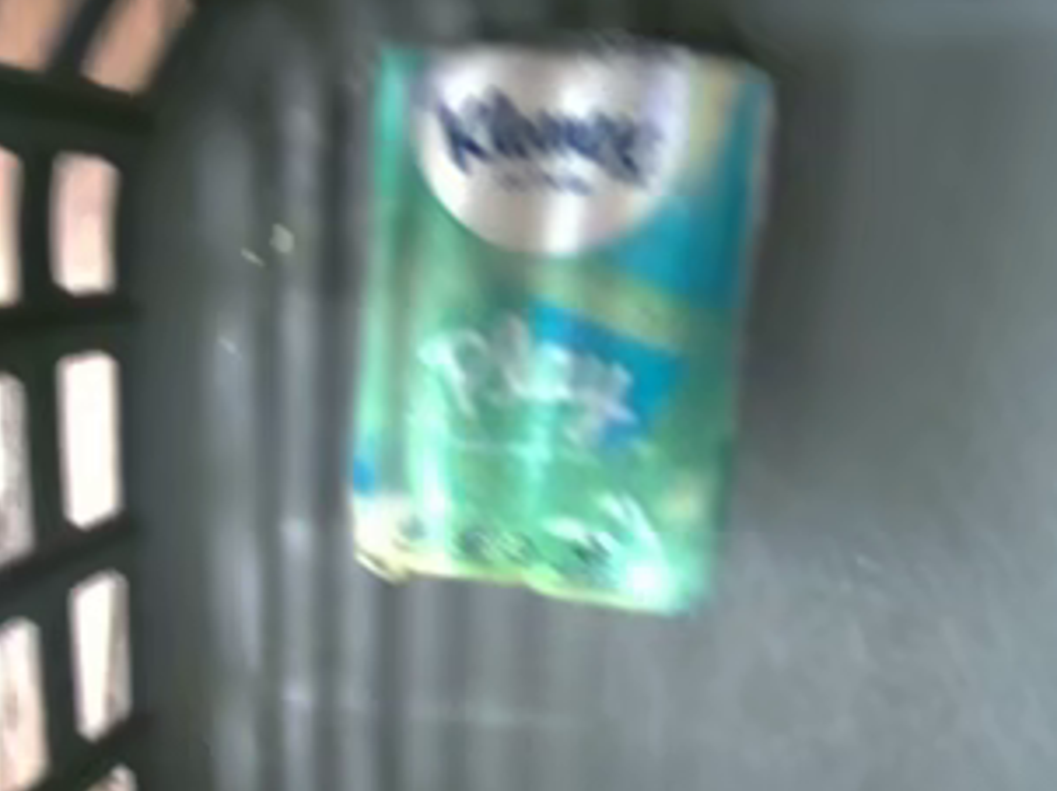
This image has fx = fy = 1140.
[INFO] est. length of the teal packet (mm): 73
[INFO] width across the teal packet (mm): 51
